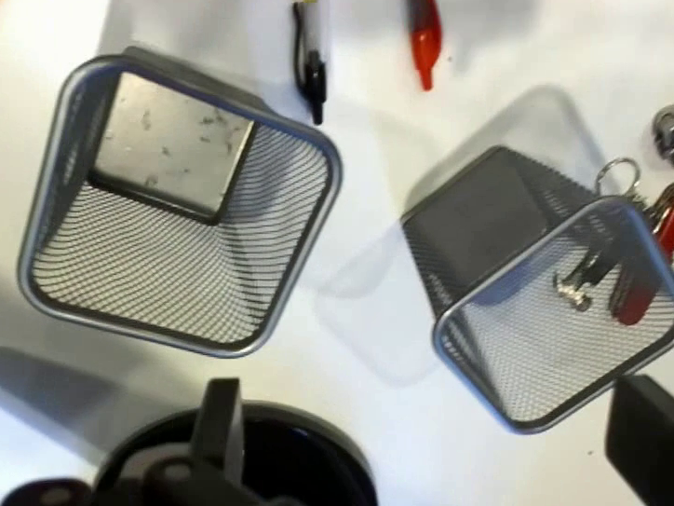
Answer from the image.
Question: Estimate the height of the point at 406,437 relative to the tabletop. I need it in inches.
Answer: Its height is 0.0 in.

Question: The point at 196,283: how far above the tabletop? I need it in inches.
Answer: It's 2.8 in up.

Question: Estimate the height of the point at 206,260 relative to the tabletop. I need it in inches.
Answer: It's 2.0 in up.

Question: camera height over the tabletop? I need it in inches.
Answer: The camera is at 13.3 in.

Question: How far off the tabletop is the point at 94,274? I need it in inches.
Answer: It's 3.4 in up.

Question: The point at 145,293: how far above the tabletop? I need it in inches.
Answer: It's 3.4 in up.

